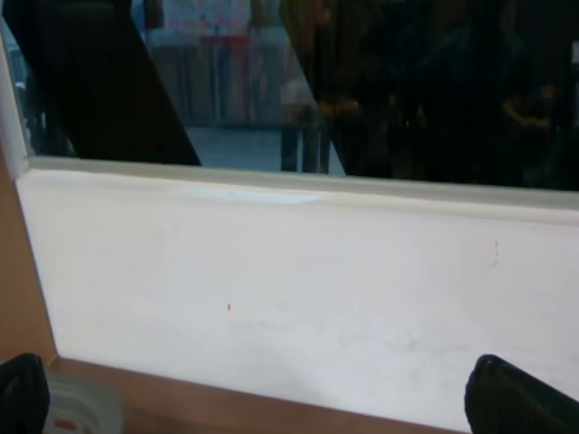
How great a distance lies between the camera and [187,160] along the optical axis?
2.216ft

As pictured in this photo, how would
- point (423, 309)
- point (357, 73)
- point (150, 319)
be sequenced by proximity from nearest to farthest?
point (357, 73), point (423, 309), point (150, 319)

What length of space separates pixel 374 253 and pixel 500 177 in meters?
0.183

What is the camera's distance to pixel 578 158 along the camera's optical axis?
57.3 centimetres

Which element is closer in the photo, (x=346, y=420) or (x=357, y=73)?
(x=357, y=73)

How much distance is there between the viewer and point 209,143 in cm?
65.8

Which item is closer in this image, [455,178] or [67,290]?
[455,178]

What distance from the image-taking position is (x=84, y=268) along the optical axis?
2.455 ft

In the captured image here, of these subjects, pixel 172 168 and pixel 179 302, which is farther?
pixel 179 302

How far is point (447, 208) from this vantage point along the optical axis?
59.6cm

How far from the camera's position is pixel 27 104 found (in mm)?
690

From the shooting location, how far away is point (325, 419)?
0.733 metres

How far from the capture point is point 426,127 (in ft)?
1.943

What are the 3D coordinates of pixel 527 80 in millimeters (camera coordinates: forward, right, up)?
(551, 272, 157)

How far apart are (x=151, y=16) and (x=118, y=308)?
1.531ft

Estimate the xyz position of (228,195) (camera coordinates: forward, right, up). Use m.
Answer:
(0.646, -0.087, 0.030)

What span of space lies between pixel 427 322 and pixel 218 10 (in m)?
0.506

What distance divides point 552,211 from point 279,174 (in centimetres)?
34.2

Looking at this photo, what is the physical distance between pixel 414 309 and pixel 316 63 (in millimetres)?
359

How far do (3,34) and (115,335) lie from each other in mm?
512

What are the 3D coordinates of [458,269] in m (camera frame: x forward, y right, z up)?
(0.623, 0.220, -0.069)

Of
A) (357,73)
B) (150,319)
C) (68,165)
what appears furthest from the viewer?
(150,319)

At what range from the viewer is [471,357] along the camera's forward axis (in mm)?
670
